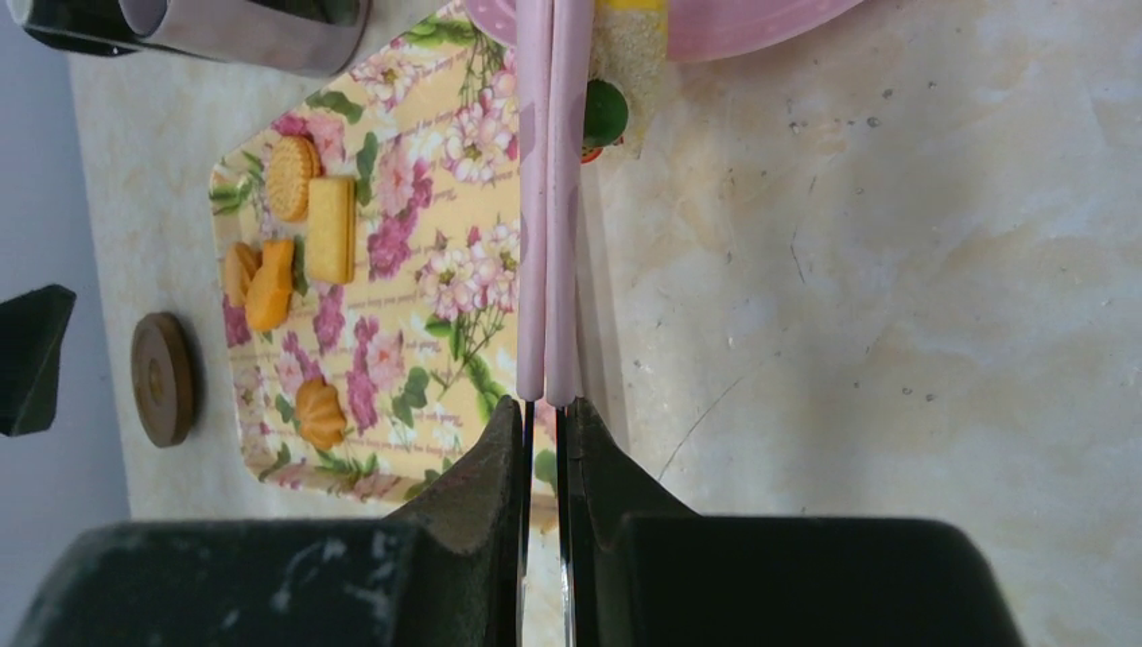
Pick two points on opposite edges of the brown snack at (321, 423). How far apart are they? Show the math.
True size: about 4.0 cm
Opposite edges: (308, 382), (330, 449)
Size in pixels = sqrt((330 - 308)^2 + (449 - 382)^2) = 71 px
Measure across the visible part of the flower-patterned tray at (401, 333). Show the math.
True size: about 21.6 cm
Opposite edges: (359, 63), (376, 497)
Size in pixels = sqrt((376 - 359)^2 + (497 - 63)^2) = 434 px
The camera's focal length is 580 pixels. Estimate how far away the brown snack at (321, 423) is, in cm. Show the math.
Distance = focal length * true size / size in pixels = 580 * 4.0 / 71 = 32.7 cm
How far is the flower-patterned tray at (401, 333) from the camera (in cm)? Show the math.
Distance = focal length * true size / size in pixels = 580 * 21.6 / 434 = 28.9 cm
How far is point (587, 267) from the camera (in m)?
0.22
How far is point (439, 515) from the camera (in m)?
0.07
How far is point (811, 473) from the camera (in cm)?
17.6
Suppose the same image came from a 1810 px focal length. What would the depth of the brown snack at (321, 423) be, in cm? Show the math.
Distance = focal length * true size / size in pixels = 1810 * 4.0 / 71 = 102.0 cm
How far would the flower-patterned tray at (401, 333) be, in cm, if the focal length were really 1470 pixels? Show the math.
Distance = focal length * true size / size in pixels = 1470 * 21.6 / 434 = 73.2 cm
